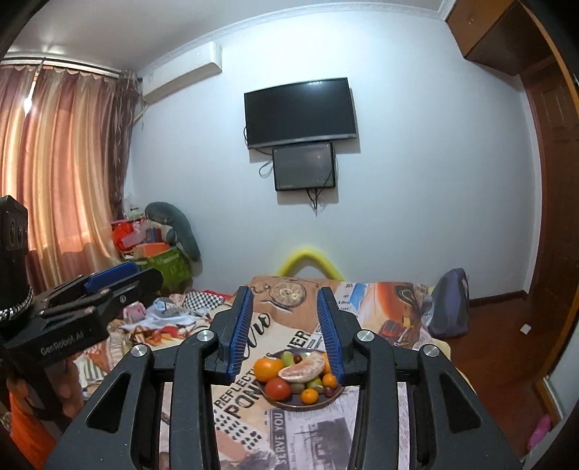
What's the camera depth reading for point (383, 142) in metres? Just the number.

1.26

Which one is less deep in the scene, point (223, 239) or the backpack near (448, 307)?

backpack near (448, 307)

Depth of point (396, 65) from the viewer in metres? Just the number.

1.07

closest to cam between point (247, 410) and point (224, 52)?

point (247, 410)

If I drew a straight line from point (175, 164) to point (224, 52), how long would it be in metres? Just the number.

1.07

How far back is point (467, 236) relative to the plate near (290, 405), as seen by the camera in metres? Just the number.

0.88

